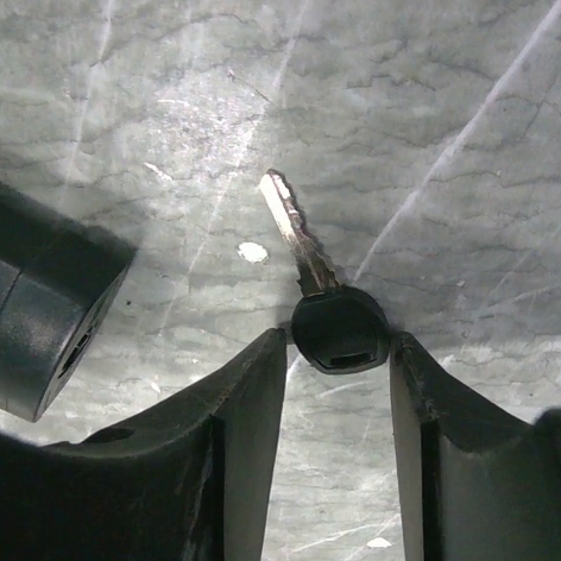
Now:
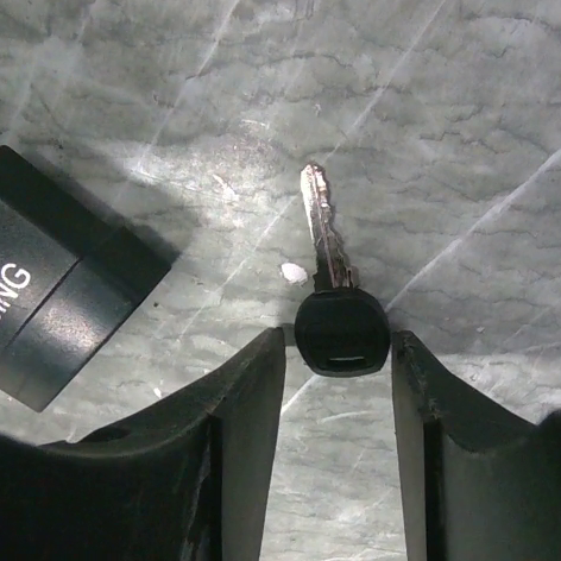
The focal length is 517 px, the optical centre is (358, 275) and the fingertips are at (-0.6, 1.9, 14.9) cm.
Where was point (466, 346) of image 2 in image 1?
[450, 303]
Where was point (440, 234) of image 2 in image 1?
[394, 189]
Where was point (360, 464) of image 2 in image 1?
[370, 433]
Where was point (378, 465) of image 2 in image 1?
[387, 433]
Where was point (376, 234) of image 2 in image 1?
[326, 199]
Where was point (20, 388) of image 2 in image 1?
[6, 401]
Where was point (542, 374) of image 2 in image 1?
[539, 322]
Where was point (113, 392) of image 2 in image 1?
[114, 392]
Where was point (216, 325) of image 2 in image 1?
[192, 314]
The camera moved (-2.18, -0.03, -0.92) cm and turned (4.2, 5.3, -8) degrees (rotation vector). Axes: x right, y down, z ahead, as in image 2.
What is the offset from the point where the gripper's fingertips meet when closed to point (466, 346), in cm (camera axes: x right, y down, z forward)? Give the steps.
In image 1: (450, 303)
Lens distortion: small
Without the rotation = (450, 303) rotated by (-4.2, -5.3, 8) degrees = (395, 350)
Shift in x = 395 - 466 = -71 px
Pixels from centre = 395 - 358 = 37 px
Depth = (focal length * move right - pixels from centre * move ahead) / shift = (517 * (-2.18) - 37 * (-0.92)) / (-71) = (-1127.06 - (-34.04)) / (-71) = -1093.02 / (-71) = 15.4 cm
Right of the camera = (x - centre x) * depth / focal length = (466 - 358) * 15.4 / 517 = 3.2 cm
Down from the camera = (y - centre y) * depth / focal length = (346 - 275) * 15.4 / 517 = 2.1 cm
Offset = (right, down, depth) - fingertips = (3.2, 2.1, 15.4) - (-0.6, 1.9, 14.9) = (3.8, 0.2, 0.5) cm
Between the fingers? maybe
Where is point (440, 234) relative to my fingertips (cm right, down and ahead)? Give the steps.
In image 1: (394, 189)
Lens distortion: small
Without the rotation = (394, 189) rotated by (-4.2, -5.3, 8) degrees = (355, 230)
Shift in x = 355 - 440 = -85 px
Pixels from centre = 355 - 358 = -3 px
Depth = (focal length * move right - pixels from centre * move ahead) / shift = (517 * (-2.18) - (-3) * (-0.92)) / (-85) = (-1127.06 - 2.76) / (-85) = -1129.82 / (-85) = 13.3 cm
Right of the camera = (x - centre x) * depth / focal length = (440 - 358) * 13.3 / 517 = 2.1 cm
Down from the camera = (y - centre y) * depth / focal length = (234 - 275) * 13.3 / 517 = -1.1 cm
Offset = (right, down, depth) - fingertips = (2.1, -1.1, 13.3) - (-0.6, 1.9, 14.9) = (2.7, -3.0, -1.6) cm
Between the fingers? no
